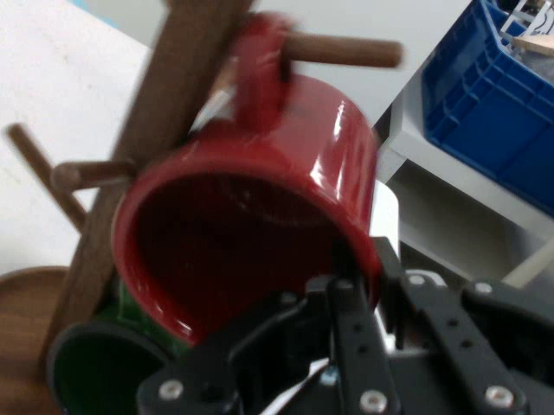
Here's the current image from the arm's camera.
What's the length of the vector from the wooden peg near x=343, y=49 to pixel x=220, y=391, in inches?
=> 4 in
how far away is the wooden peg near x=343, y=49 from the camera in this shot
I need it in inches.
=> 6 in
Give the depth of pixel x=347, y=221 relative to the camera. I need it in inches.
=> 6 in
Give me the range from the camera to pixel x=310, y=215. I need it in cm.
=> 24 cm
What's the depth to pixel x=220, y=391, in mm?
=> 108 mm
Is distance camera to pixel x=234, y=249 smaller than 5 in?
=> no
